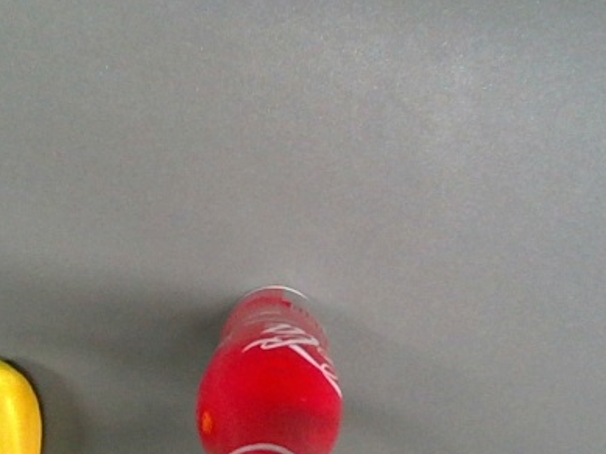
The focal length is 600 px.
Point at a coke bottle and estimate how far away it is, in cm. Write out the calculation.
Location: (271, 398)
Opposite edges: (200, 435), (337, 435)
Size in the image = 337 - 200 = 137 px
Physical size: about 4.1 cm
Depth = focal length * physical size / size in the image = 600 * 4.1 / 137 = 18.0 cm
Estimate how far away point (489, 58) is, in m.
0.282
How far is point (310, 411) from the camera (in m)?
0.171
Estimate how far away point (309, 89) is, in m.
0.285
